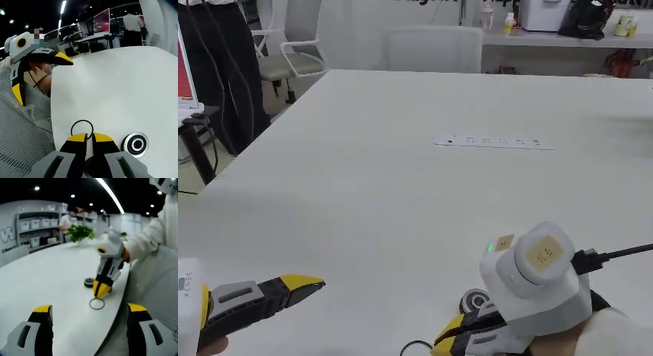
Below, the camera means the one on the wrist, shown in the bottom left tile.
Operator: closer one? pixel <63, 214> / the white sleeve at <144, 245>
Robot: white sleeve at <144, 245>
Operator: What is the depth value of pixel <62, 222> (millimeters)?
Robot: 1555
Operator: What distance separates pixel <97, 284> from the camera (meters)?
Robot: 0.232
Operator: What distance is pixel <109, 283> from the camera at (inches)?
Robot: 8.2
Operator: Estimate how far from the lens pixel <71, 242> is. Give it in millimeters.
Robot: 1447
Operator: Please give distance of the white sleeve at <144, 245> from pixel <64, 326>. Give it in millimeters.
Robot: 363
